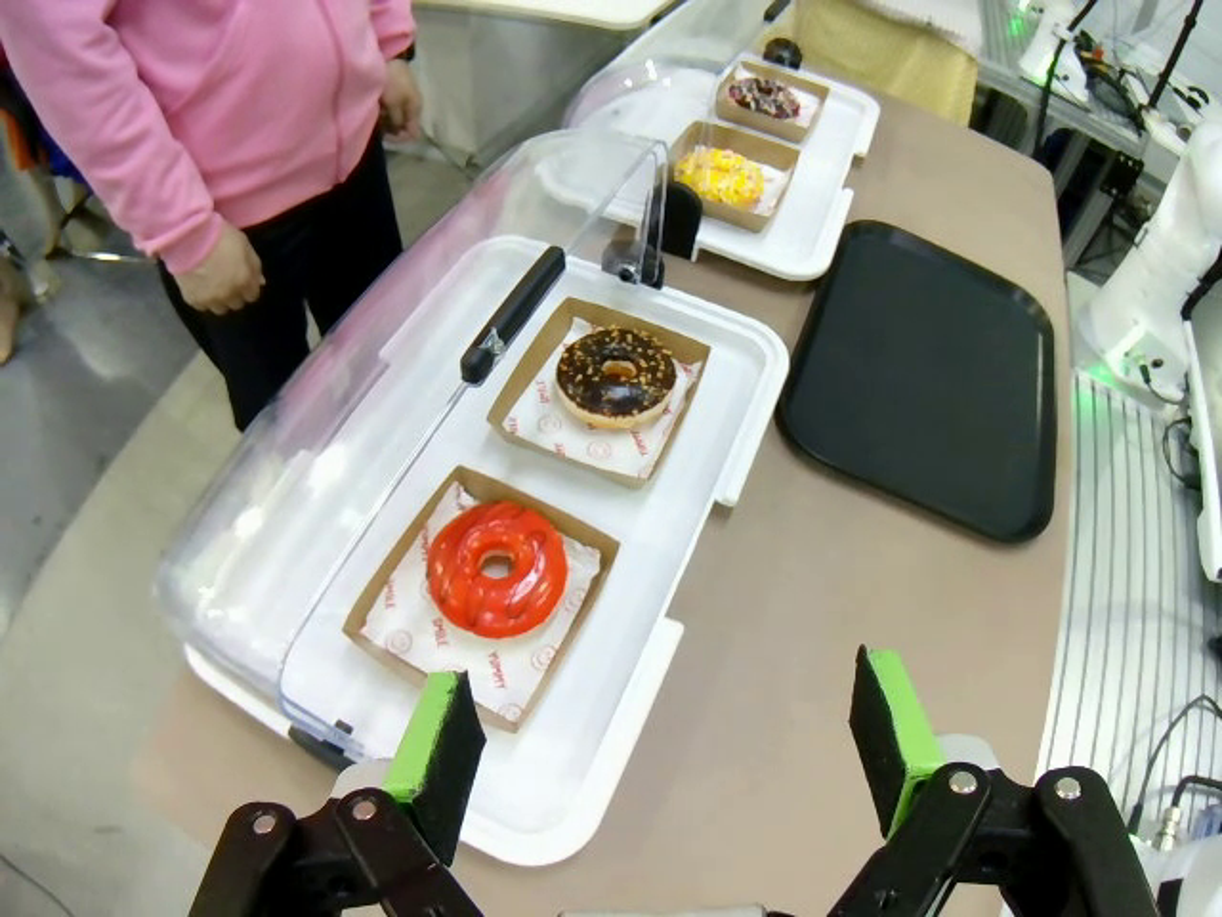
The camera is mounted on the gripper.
Q: I need the width of the chocolate donut at 617,371. No need to be exact. Answer in a sentence.
A: A gripper closing on the chocolate donut at 617,371 needs an opening of about 9 cm.
Q: The red glazed donut at 489,606 width? No need to be exact. Answer in a sentence.
A: The true width of the red glazed donut at 489,606 is 9 cm.
Q: Tell me how far it is between the red glazed donut at 489,606 and the low brown cardboard box at 766,151. No need to be exact. Answer in a sentence.
A: The actual distance between the red glazed donut at 489,606 and the low brown cardboard box at 766,151 is close to 61 cm.
Q: Hey, which is nearer the camera, the low brown cardboard box at 766,151 or the chocolate donut at 617,371? Answer in a sentence.
A: Between the low brown cardboard box at 766,151 and the chocolate donut at 617,371, the one more in the foreground is the chocolate donut.
